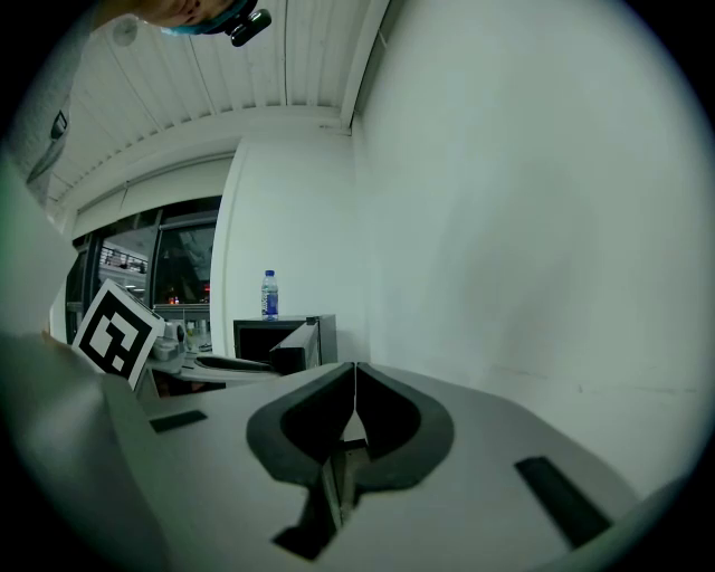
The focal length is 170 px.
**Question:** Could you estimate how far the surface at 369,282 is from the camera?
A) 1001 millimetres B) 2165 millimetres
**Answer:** A

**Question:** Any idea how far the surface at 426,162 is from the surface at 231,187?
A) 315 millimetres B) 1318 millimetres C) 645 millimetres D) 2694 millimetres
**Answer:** B

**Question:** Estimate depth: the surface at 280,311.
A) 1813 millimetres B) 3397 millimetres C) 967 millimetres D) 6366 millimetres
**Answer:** C

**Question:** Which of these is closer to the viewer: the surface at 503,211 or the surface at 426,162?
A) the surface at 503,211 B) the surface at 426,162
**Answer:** A

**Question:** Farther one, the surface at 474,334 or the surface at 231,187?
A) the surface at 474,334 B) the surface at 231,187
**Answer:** B

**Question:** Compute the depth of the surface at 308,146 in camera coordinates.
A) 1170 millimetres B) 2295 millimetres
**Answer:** A

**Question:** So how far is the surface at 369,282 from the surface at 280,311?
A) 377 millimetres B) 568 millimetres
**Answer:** B

